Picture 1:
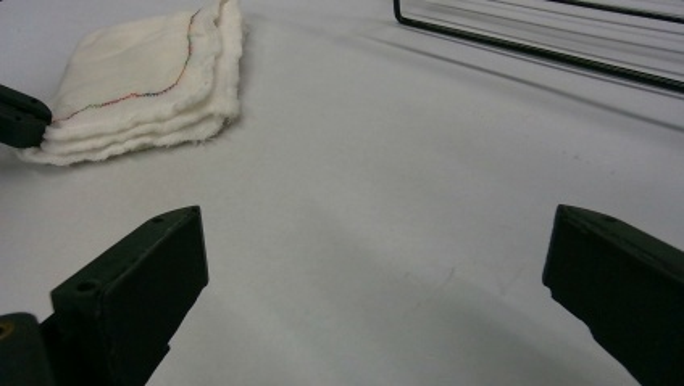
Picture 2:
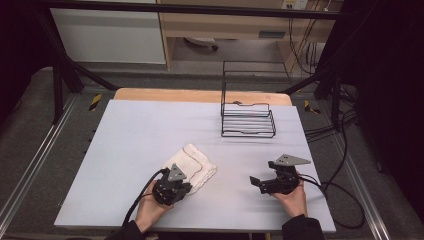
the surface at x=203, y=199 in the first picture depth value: 179 mm.
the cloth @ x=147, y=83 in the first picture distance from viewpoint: 228 mm.
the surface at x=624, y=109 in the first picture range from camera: 167 mm.
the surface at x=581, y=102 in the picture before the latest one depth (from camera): 174 mm.
